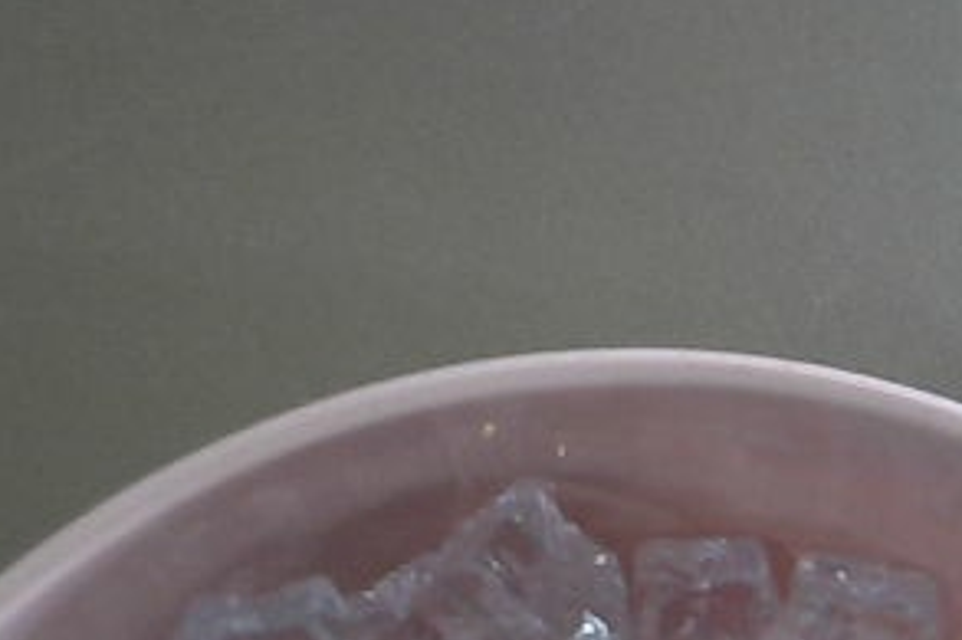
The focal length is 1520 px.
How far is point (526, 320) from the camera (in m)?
0.253
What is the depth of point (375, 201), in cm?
25.3
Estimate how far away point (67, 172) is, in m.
0.250
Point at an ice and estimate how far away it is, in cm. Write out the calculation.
Pixel: (707, 592)
Edges: (635, 605), (776, 605)
Apparent size = 776 - 635 = 141 px
Actual size ≈ 2.0 cm
Depth = focal length * actual size / apparent size = 1520 * 2.0 / 141 = 21.6 cm
